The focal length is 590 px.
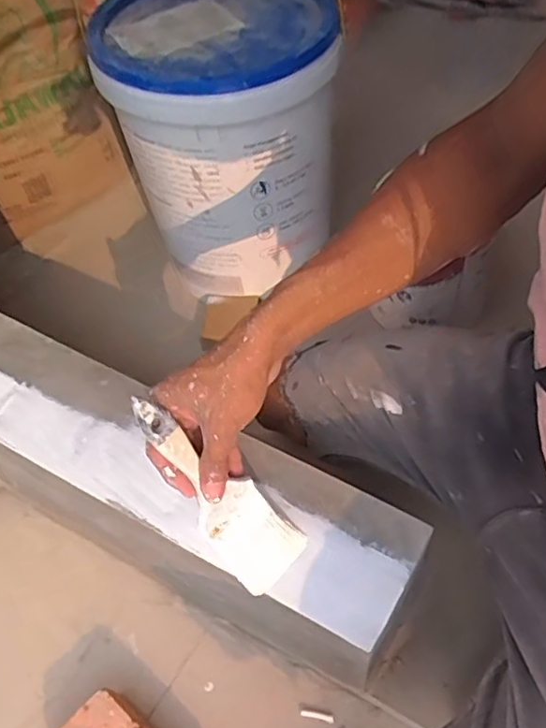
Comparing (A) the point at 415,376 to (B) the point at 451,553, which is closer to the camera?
(A) the point at 415,376

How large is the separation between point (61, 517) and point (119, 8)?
2.177 feet

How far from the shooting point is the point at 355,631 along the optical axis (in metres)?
0.47

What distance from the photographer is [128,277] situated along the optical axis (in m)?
1.11

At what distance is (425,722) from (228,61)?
0.78m

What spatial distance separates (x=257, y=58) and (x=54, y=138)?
451mm

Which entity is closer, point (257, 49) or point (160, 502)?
point (160, 502)

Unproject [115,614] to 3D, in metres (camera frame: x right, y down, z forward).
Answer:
(-0.196, 0.316, 0.723)

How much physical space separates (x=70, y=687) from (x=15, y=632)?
0.13 metres

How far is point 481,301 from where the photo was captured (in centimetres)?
98.7

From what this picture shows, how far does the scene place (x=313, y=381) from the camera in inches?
26.61

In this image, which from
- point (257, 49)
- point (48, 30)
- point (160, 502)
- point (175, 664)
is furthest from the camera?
point (48, 30)

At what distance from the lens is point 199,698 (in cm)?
65.2

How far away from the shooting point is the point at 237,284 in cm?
93.5

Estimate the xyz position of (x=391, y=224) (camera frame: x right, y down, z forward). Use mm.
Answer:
(91, -104, 458)

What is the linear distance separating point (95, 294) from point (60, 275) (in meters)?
0.07

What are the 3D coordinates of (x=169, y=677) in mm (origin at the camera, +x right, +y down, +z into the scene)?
(-123, 372, 669)

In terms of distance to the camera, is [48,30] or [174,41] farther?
[48,30]

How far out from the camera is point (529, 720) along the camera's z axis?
0.34 meters

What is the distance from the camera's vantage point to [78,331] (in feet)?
3.57

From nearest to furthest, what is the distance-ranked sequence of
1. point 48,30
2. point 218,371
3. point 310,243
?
point 218,371 → point 310,243 → point 48,30

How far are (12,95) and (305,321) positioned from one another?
778 millimetres

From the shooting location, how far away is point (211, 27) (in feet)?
2.68
